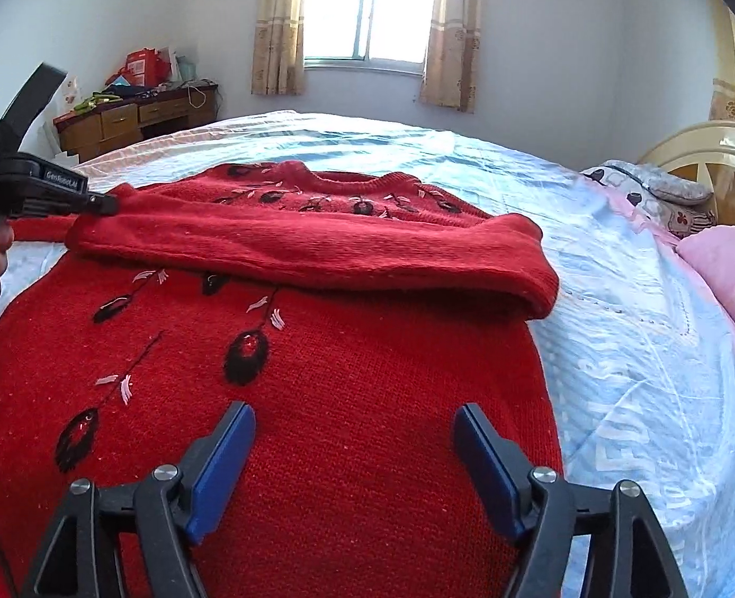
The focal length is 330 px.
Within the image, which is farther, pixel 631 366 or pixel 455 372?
pixel 631 366

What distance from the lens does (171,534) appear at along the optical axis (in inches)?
1.70

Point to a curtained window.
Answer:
(366, 8)

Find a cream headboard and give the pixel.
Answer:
(710, 151)

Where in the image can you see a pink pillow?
(732,273)

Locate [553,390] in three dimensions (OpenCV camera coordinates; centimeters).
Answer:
(9.5, 4.4, 14.1)

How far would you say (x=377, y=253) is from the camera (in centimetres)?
18.0

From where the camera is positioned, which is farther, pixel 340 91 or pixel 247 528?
pixel 340 91

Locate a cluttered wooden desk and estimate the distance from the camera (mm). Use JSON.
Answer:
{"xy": [139, 114], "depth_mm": 1365}

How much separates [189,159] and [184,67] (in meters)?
2.33

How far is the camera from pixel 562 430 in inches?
4.81

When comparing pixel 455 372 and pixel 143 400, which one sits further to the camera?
pixel 455 372

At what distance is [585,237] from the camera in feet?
1.16

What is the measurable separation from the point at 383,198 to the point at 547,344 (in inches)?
8.31

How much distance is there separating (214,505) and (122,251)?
19.6cm

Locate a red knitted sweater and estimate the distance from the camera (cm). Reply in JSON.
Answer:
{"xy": [350, 379], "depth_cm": 12.9}

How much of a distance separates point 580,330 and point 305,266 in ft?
0.61

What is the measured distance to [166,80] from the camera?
168.5 cm

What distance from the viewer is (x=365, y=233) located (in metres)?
0.20

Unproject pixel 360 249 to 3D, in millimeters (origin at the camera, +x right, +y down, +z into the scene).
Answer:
(-4, -27, 182)

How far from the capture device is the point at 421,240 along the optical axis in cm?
18.9

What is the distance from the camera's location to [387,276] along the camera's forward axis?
0.17 m
